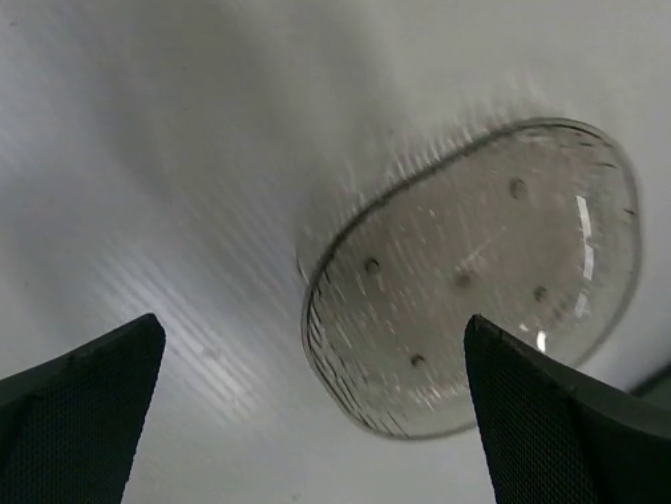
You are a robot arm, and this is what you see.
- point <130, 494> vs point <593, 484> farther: Point <130, 494>.
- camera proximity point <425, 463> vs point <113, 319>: Point <113, 319>.
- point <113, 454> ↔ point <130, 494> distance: 144 millimetres.
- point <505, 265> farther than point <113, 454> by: 113 millimetres.
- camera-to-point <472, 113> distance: 185 millimetres.
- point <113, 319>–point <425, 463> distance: 191 millimetres.
